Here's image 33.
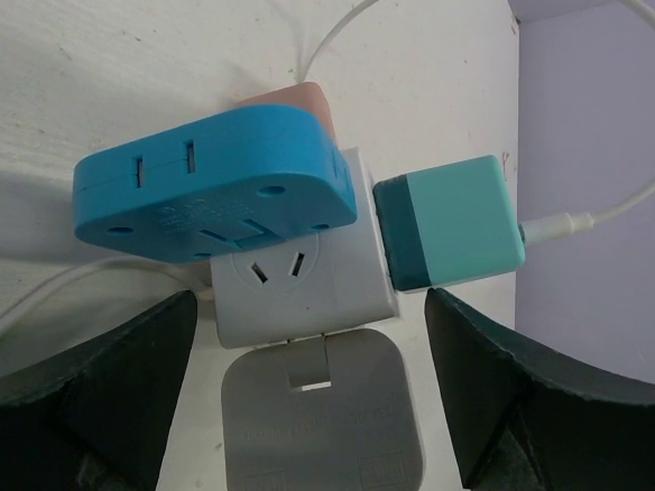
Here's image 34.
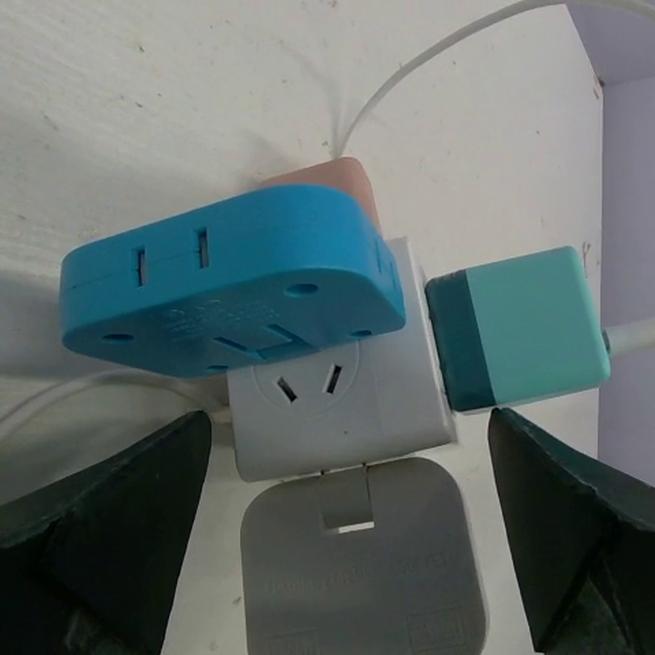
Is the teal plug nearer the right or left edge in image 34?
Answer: right
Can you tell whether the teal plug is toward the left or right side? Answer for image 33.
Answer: right
